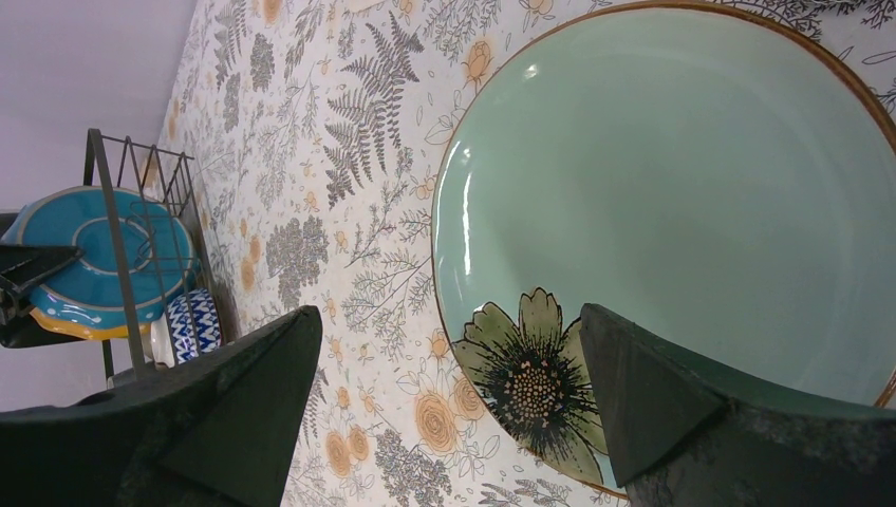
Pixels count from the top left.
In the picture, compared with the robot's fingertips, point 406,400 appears lower.
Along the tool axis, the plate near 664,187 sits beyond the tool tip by 6.3 centimetres.
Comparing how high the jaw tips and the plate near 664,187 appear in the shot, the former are lower.
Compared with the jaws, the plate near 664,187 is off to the right.
